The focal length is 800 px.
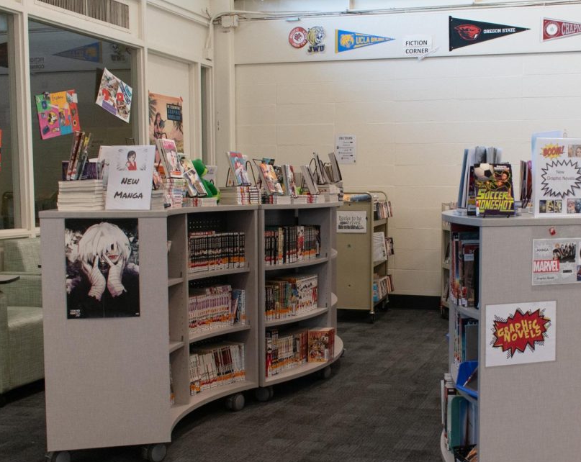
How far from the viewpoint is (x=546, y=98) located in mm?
7893

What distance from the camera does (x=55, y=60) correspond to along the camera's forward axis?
20.8 ft

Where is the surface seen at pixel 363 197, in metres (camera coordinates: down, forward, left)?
(-0.31, 7.54, -0.68)

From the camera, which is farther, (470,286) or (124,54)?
(124,54)

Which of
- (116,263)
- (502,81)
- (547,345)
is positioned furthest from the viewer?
(502,81)

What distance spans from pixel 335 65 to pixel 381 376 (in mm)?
4073

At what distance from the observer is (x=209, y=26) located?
8796 millimetres

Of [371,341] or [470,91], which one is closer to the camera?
[371,341]

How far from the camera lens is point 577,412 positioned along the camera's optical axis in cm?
313

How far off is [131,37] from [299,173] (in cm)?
252

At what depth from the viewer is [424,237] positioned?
8.38 metres

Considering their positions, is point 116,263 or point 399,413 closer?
point 116,263

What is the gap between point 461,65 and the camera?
26.7 ft

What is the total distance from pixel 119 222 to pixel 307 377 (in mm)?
2318

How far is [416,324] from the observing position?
24.8 ft

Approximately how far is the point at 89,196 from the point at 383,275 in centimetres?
503

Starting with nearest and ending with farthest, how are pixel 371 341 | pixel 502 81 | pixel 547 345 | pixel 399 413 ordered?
pixel 547 345
pixel 399 413
pixel 371 341
pixel 502 81

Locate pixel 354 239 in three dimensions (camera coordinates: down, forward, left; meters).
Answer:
(0.08, 7.57, -0.61)

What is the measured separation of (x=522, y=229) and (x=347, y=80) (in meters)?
5.73

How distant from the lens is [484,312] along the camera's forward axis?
2965 millimetres

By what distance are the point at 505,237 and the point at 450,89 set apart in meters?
5.46

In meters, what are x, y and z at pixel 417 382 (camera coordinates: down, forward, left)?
(1.02, 5.33, -0.85)

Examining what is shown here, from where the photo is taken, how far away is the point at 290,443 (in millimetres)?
4099
